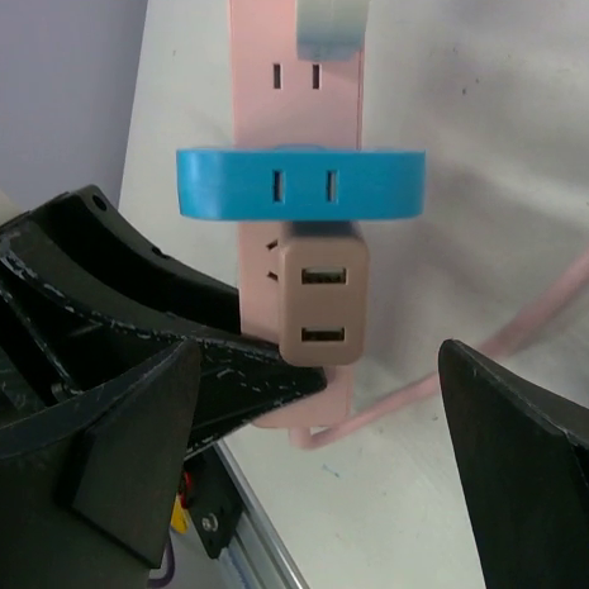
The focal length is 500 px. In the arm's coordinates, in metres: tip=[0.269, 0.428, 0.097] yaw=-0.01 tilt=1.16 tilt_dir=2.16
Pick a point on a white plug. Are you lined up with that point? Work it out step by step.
White plug: pixel (332, 17)
Where the gripper would land if it went straight down: (318, 352)
Error right in the picture ≈ 0.028 m
Error up in the picture ≈ 0.082 m
Picture right, in the arm's axes = (cos(yaw), sin(yaw)) = (cos(-0.01), sin(-0.01)) = (1.000, -0.010)
Picture up, in the arm's axes = (-sin(yaw), cos(yaw)) = (0.010, 1.000)
Move = error right × picture right + error up × picture up = 0.028 × (1.000, -0.010) + 0.082 × (0.010, 1.000) = (0.029, 0.082) m
Goal = tip + move = (0.269, 0.428) + (0.029, 0.082) = (0.298, 0.510) m
Length of the move = √(0.029² + 0.082²) = 0.087 m
Lined up (within 0.02 m)? 0.087 ≥ 0.02, so no
